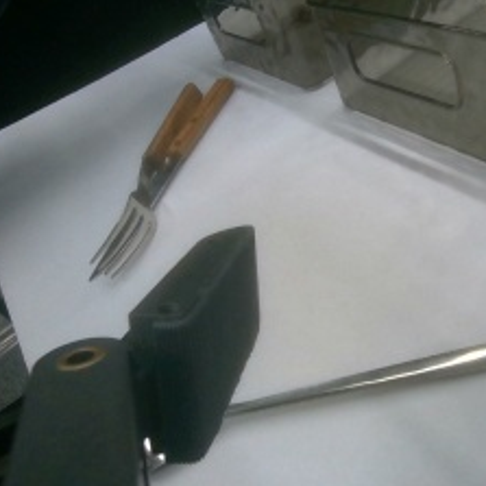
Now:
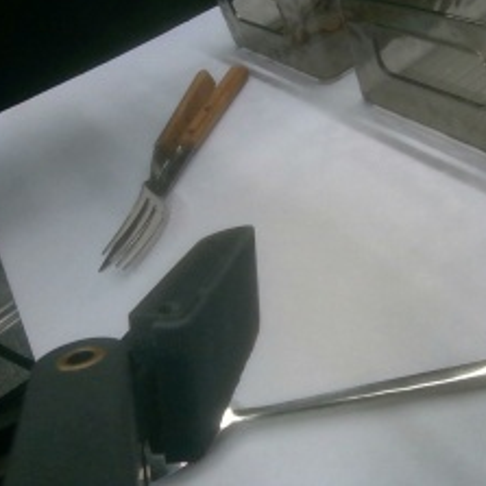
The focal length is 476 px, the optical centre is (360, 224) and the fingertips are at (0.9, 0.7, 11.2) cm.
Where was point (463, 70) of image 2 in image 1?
[438, 74]
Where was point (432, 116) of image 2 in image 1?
[408, 119]
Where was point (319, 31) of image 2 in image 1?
[299, 41]
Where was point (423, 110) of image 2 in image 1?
[399, 113]
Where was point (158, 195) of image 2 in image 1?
[145, 205]
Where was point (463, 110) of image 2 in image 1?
[435, 111]
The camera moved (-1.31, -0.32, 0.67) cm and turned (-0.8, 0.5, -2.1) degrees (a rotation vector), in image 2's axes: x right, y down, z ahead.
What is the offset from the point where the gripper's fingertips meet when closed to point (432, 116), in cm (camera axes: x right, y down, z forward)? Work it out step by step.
Match in image 1: (408, 119)
Lens distortion: small
Corrected for the turn = (408, 119) rotated by (0.8, -0.5, 2.1) degrees = (408, 114)
Shift in x = 408 - 432 = -24 px
Pixels from centre = 408 - 360 = 48 px
Depth = (focal length × move right - pixels from centre × move ahead) / shift = (476 × (-1.31) - 48 × 0.67) / (-24) = (-623.56 - 32.16) / (-24) = -655.72 / (-24) = 27.3 cm
Right of the camera = (x - centre x) × depth / focal length = (432 - 360) × 27.3 / 476 = 4.1 cm
Down from the camera = (y - centre y) × depth / focal length = (116 - 224) × 27.3 / 476 = -6.2 cm
Offset = (right, down, depth) - fingertips = (4.1, -6.2, 27.3) - (0.9, 0.7, 11.2) = (3.2, -6.9, 16.1) cm
If I closed now, would that point be between the fingertips? no
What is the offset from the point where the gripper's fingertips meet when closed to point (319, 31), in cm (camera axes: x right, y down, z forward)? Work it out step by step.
Match in image 1: (299, 41)
Lens distortion: small
Corrected for the turn = (299, 41) rotated by (0.8, -0.5, 2.1) degrees = (301, 31)
Shift in x = 301 - 319 = -18 px
Pixels from centre = 301 - 360 = -59 px
Depth = (focal length × move right - pixels from centre × move ahead) / shift = (476 × (-1.31) - (-59) × 0.67) / (-18) = (-623.56 - (-39.53)) / (-18) = -584.03 / (-18) = 32.4 cm
Right of the camera = (x - centre x) × depth / focal length = (319 - 360) × 32.4 / 476 = -2.8 cm
Down from the camera = (y - centre y) × depth / focal length = (31 - 224) × 32.4 / 476 = -13.1 cm
Offset = (right, down, depth) - fingertips = (-2.8, -13.1, 32.4) - (0.9, 0.7, 11.2) = (-3.7, -13.8, 21.2) cm
If I closed now, would that point be between the fingertips? no
